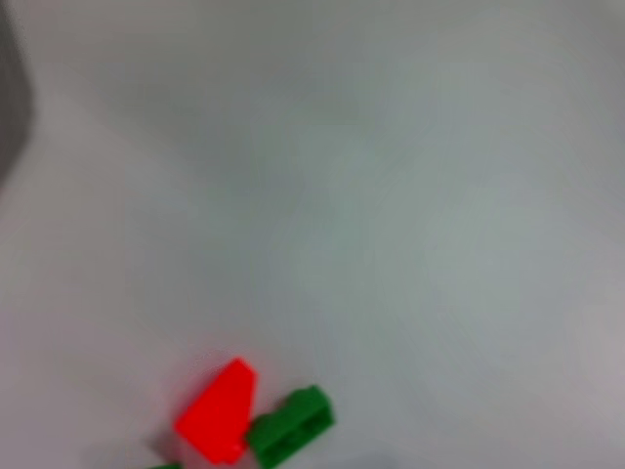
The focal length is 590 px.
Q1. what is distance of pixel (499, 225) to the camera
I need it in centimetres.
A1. 25.9 centimetres.

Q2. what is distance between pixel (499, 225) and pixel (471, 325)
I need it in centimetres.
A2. 4.8 centimetres.

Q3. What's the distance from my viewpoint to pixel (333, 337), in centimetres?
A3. 23.0 centimetres.

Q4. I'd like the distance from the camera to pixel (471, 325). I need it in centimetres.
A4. 24.2 centimetres.

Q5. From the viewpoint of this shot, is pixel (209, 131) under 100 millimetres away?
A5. No.

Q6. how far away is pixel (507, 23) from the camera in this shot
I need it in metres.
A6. 0.297 metres.

